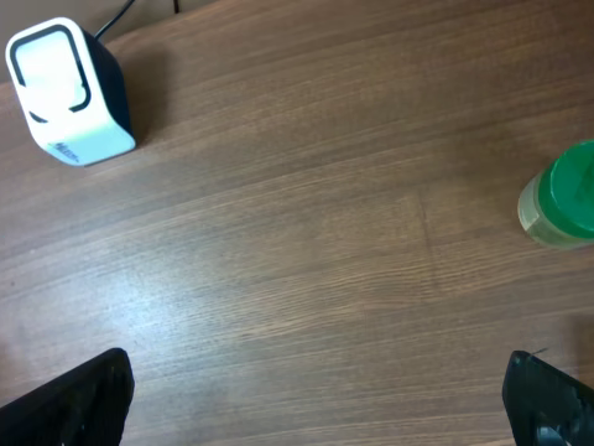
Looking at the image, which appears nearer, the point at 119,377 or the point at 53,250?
the point at 119,377

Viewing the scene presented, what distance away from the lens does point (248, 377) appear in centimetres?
37.7

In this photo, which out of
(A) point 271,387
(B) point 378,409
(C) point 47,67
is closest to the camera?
(B) point 378,409

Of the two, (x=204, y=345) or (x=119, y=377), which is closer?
(x=119, y=377)

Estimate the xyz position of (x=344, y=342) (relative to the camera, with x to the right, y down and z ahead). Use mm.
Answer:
(43, 108, 360)

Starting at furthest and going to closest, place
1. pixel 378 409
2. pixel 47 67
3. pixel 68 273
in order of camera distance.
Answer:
pixel 68 273 > pixel 47 67 > pixel 378 409

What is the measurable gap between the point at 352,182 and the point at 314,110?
8.7 cm

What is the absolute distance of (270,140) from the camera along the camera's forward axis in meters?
0.418

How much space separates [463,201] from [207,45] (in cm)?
33.0

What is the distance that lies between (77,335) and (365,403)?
1.002 ft

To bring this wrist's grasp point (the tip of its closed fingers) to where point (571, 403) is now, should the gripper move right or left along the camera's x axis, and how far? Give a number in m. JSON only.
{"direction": "right", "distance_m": 0.044}

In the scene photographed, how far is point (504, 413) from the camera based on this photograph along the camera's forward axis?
0.317 meters

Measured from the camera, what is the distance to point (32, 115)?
415mm

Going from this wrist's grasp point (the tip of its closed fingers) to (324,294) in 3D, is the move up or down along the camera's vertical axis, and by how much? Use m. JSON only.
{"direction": "down", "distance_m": 0.032}

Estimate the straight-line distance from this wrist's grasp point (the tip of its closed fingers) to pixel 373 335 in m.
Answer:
0.276

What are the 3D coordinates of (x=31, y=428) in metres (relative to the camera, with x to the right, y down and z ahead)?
(-0.042, 0.032, 0.065)

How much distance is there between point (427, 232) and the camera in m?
0.360

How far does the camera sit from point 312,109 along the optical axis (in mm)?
413

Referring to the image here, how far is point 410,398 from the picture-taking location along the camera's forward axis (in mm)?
337

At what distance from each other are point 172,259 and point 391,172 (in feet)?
0.780

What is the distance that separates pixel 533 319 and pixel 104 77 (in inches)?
18.44

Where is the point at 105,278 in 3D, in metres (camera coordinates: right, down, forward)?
(-0.203, 0.059, 0.436)

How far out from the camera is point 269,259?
39.4 cm

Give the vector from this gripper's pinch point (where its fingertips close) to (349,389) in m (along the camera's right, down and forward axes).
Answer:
(0.042, 0.112, 0.257)

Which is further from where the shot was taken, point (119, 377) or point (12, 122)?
point (12, 122)

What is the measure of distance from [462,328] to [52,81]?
0.454 metres

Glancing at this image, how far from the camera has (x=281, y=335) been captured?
0.376m
